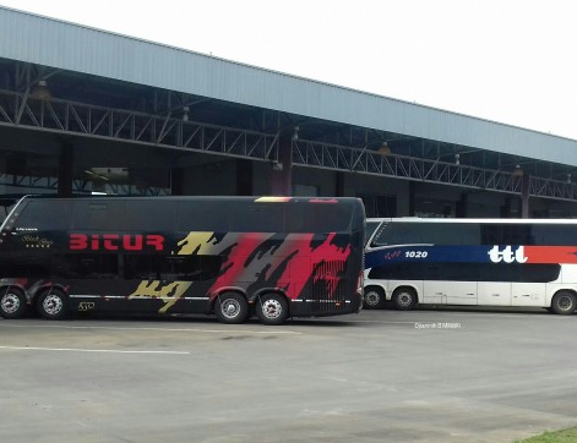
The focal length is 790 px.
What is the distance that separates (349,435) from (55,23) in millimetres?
17019

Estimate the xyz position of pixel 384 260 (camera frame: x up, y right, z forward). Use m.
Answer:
(-1.42, 3.52, 28.83)

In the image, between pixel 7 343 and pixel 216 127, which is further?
pixel 216 127

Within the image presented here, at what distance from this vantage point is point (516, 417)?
8899 mm

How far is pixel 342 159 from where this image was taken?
106 feet

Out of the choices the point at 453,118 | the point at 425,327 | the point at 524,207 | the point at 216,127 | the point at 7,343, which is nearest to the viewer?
the point at 7,343

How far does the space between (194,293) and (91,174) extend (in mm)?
15006

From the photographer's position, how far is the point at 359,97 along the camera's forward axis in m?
28.4

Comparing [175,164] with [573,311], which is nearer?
[573,311]

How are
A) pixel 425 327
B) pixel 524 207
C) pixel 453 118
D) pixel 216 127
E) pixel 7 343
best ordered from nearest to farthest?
pixel 7 343
pixel 425 327
pixel 216 127
pixel 453 118
pixel 524 207

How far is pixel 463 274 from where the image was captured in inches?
1102

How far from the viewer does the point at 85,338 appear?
660 inches

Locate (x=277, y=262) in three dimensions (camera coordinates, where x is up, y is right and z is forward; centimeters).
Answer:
(-110, -29, 2103)

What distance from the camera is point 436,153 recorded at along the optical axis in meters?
34.9

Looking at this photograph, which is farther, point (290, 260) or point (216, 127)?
point (216, 127)

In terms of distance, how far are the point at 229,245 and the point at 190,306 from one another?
1.98 metres

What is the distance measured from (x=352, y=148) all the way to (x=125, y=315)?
11388mm

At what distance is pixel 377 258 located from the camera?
1138 inches

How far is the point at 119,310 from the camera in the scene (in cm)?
2167

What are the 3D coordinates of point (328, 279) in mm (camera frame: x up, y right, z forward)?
(-1541, 1071, 20768)

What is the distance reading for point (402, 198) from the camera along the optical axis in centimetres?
4377

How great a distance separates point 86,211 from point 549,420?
15847 mm

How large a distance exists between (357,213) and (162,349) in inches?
303
